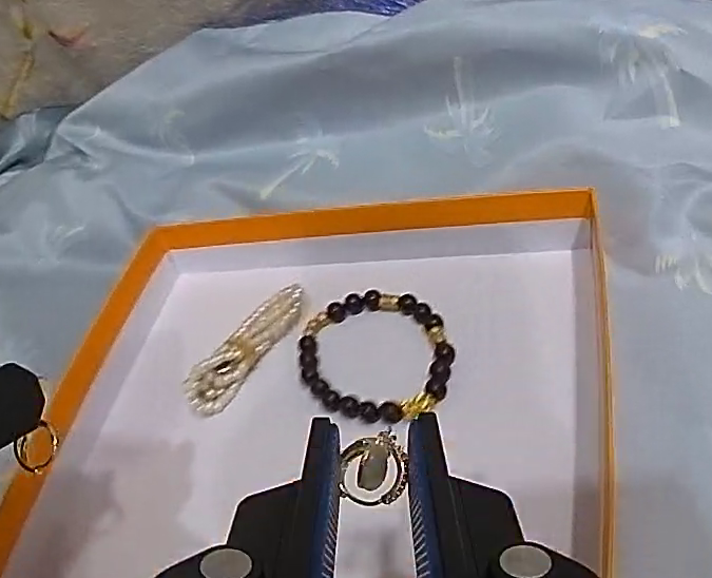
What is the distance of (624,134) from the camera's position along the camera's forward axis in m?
0.251

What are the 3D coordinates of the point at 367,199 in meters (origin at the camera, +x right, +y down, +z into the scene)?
(0.005, -0.041, 0.298)

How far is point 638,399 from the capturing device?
0.675 ft

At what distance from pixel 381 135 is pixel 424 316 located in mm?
104

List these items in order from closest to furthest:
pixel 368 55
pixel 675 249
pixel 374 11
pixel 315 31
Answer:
1. pixel 675 249
2. pixel 368 55
3. pixel 315 31
4. pixel 374 11

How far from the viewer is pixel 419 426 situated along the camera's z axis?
115mm

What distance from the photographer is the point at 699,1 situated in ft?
0.800

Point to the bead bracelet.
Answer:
(372, 357)

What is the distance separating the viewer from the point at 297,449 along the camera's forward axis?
23.3cm

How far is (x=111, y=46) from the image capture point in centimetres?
41.2

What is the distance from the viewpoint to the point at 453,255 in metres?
0.275

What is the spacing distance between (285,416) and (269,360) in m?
0.031

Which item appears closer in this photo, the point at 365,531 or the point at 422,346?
the point at 365,531

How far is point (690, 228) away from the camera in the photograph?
237mm

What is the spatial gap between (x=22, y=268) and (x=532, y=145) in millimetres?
298

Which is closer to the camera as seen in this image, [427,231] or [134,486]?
[134,486]

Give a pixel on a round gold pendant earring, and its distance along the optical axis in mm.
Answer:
[374,467], 126 mm

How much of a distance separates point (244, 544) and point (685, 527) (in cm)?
14.6

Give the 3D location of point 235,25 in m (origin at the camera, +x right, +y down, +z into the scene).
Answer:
(-0.078, -0.169, 0.393)
